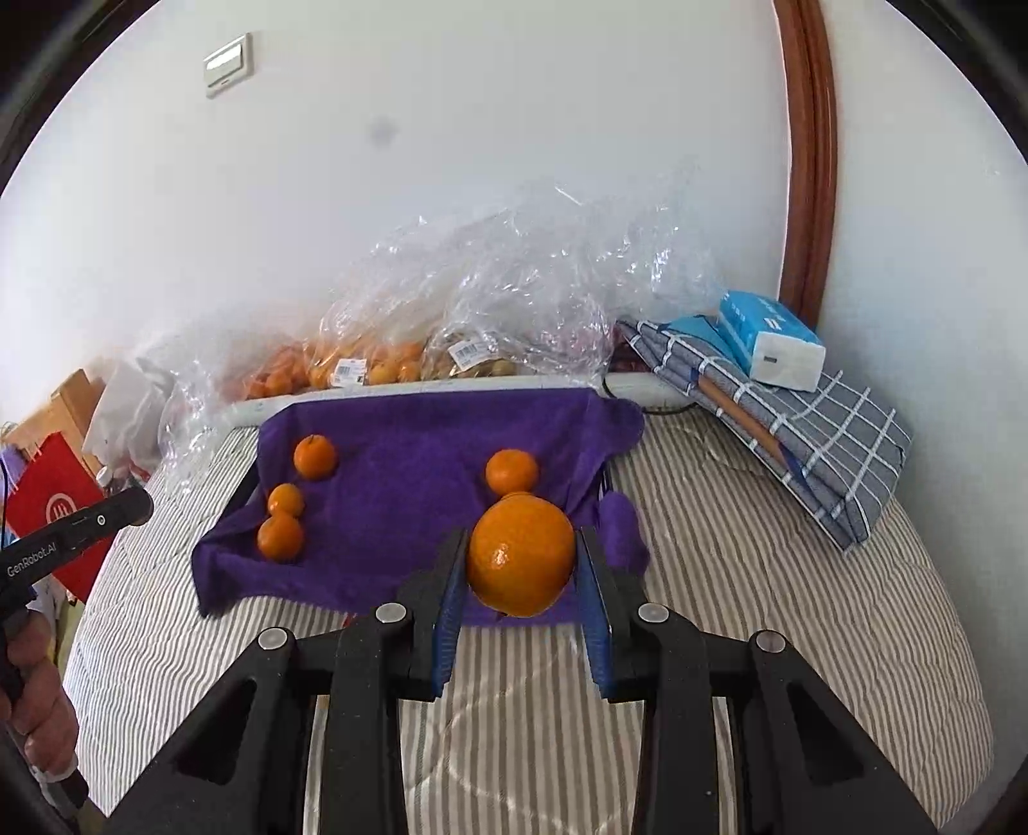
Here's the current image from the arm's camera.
The camera is separated from the orange @ x=522, y=540 by 4 inches.
From the viewpoint of this photo, the towel @ x=408, y=480 is 13 inches away.
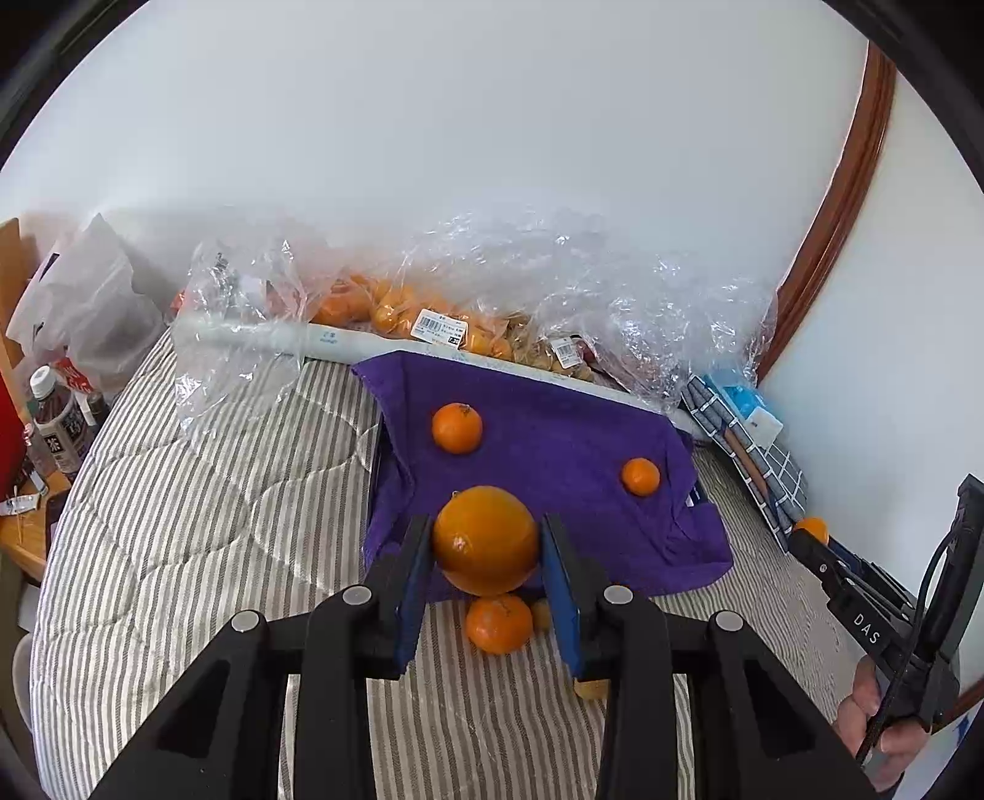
The camera is separated from the purple towel by 14 inches.
From the viewpoint of this photo, the large orange @ x=486, y=545 is 4 inches away.
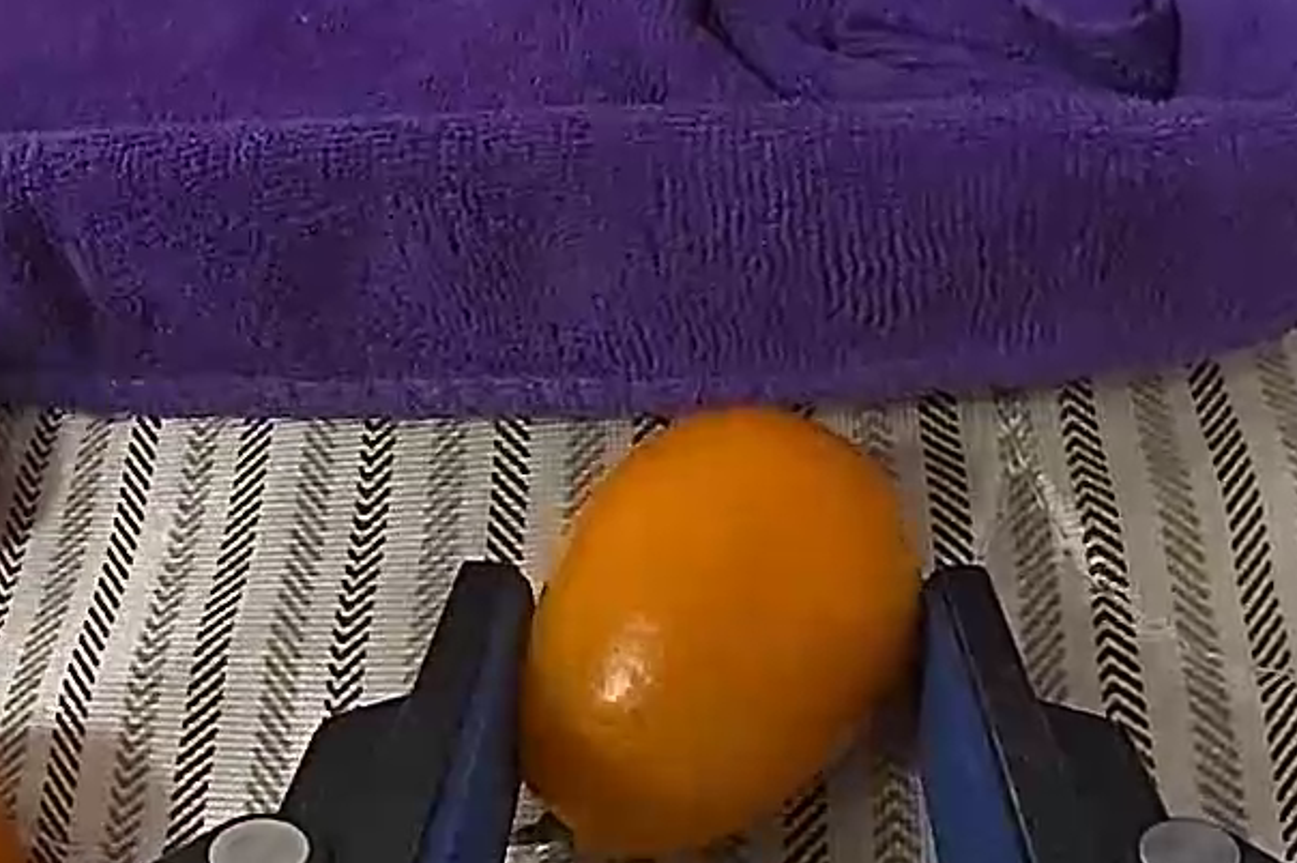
The camera is separated from the large orange @ x=735, y=591 by 4 inches.
From the viewpoint of this photo, the purple towel is 7 inches away.
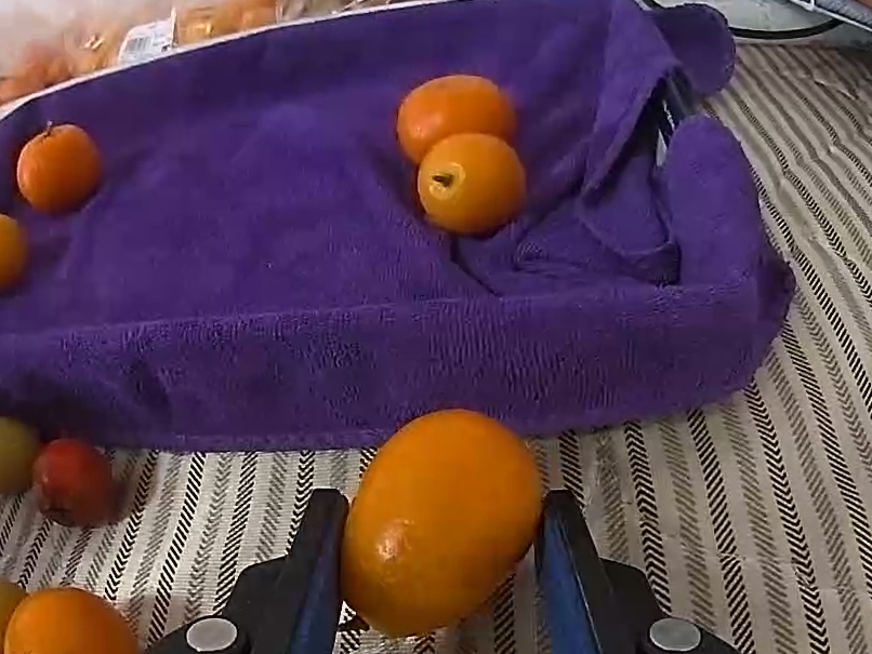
The camera is separated from the purple towel by 8 inches.
From the viewpoint of this photo, the small red fruit @ x=71, y=474 is 6 inches away.
